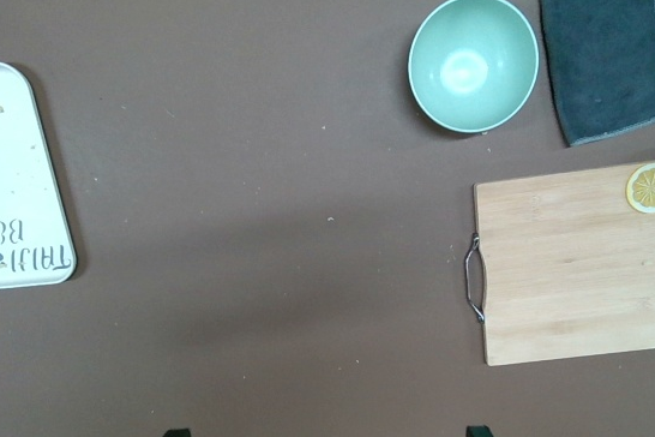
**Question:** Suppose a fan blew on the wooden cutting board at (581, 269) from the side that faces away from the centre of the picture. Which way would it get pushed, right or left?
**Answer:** left

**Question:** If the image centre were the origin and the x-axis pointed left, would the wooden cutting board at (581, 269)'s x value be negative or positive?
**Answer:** negative

